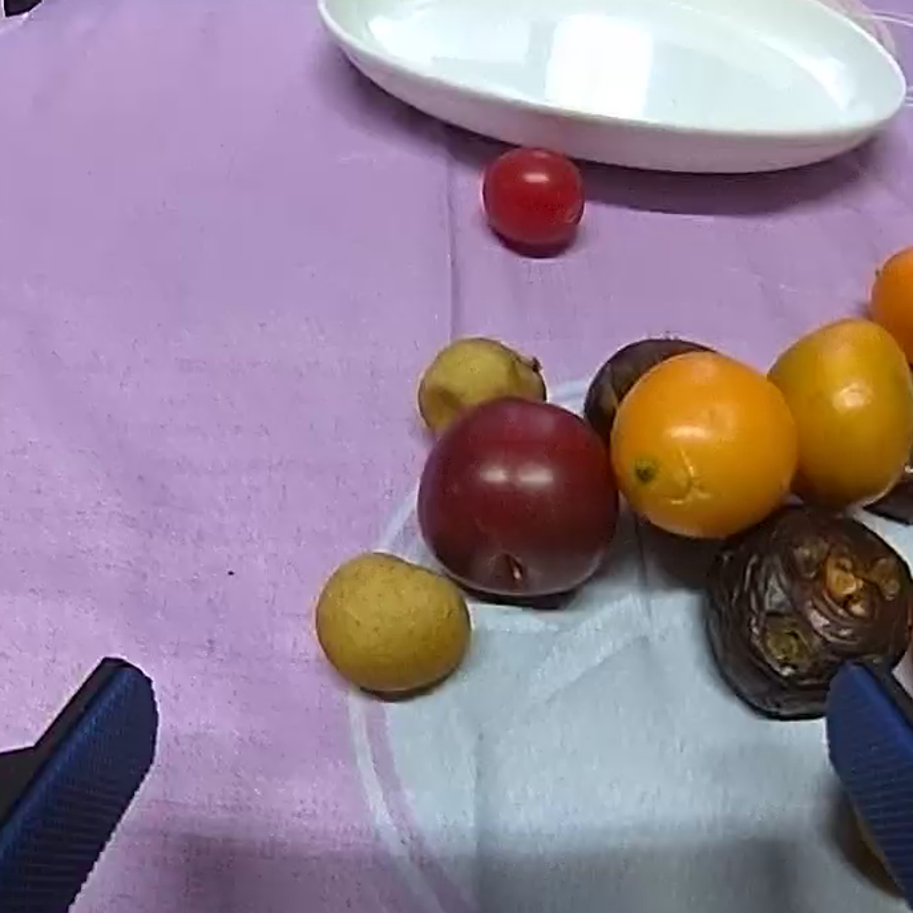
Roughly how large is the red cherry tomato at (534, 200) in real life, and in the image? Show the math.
True size ≈ 2.9 cm
Edges: (483, 200), (584, 200)
Size in pixels = 584 − 483 = 101 px
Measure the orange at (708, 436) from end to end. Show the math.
True size ≈ 3.4 cm
Edges: (671, 530), (738, 362)
Size in pixels = √((738 − 671)² + (530 − 362)²) = 181 px
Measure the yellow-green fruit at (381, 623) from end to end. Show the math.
True size ≈ 2.8 cm
Edges: (319, 599), (462, 656)
Size in pixels = √((462 − 319)² + (656 − 599)²) = 154 px
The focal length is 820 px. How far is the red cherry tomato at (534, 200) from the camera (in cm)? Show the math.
Distance = focal length × true size ÷ size in pixels = 820 × 2.9 ÷ 101 = 23.5 cm
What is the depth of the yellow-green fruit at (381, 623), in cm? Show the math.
Distance = focal length × true size ÷ size in pixels = 820 × 2.8 ÷ 154 = 14.9 cm
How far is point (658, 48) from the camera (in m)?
0.35
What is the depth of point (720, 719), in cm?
15.0
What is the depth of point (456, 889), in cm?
12.5
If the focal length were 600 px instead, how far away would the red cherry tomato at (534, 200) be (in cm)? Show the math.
Distance = focal length × true size ÷ size in pixels = 600 × 2.9 ÷ 101 = 17.2 cm
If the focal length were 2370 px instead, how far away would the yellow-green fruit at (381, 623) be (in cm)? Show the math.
Distance = focal length × true size ÷ size in pixels = 2370 × 2.8 ÷ 154 = 43.1 cm
